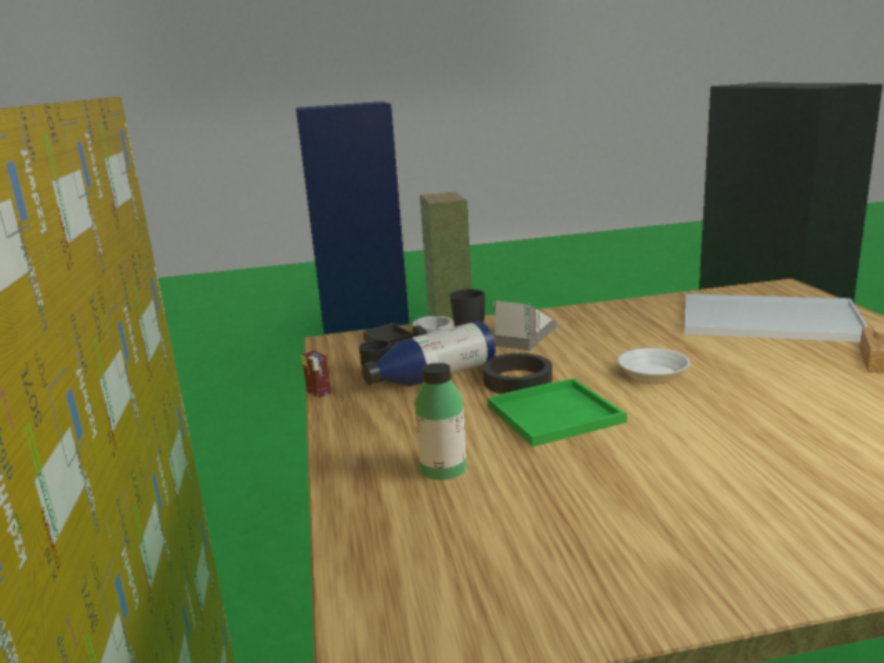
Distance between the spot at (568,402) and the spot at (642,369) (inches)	6.0
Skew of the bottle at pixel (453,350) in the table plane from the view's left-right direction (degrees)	30
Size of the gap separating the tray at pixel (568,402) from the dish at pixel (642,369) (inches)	2.6
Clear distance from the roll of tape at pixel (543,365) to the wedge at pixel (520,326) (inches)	2.7
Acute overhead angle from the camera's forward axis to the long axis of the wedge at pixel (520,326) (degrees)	30
